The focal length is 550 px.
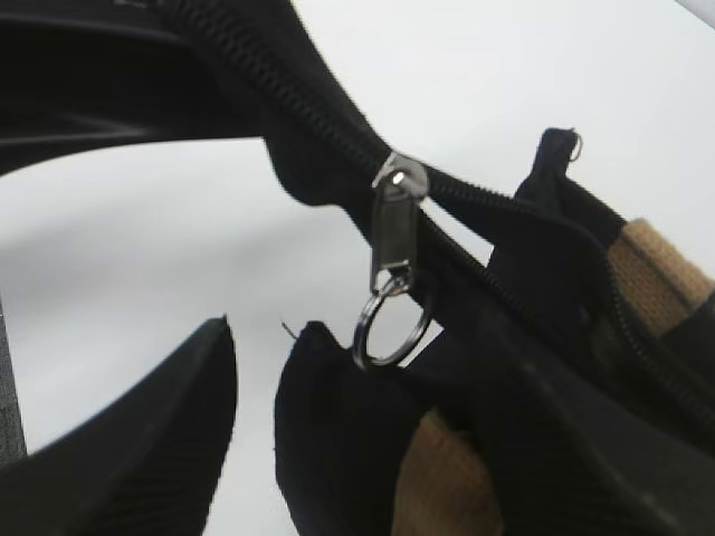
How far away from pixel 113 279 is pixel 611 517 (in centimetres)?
34.1

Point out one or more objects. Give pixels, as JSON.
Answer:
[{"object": "ring", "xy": [392, 327]}]

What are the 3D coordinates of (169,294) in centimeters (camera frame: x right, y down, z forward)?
(-11.8, 2.9, 34.0)

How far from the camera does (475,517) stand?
4.35 inches

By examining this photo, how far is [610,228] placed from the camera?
0.154 meters

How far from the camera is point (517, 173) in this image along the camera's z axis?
1.231 feet

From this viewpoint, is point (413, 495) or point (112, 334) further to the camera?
point (112, 334)

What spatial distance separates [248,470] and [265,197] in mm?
174

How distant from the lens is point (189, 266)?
349mm

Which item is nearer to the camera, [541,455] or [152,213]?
[541,455]

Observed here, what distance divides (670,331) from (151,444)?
132 millimetres

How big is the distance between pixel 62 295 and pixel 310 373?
0.887 feet

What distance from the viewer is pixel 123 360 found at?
319mm

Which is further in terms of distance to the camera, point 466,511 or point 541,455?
point 466,511

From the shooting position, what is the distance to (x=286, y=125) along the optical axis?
10.9cm

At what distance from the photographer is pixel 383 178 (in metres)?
0.108

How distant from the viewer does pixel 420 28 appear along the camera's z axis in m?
0.460

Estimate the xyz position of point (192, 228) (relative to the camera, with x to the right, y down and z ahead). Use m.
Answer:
(-0.111, -0.013, 0.365)
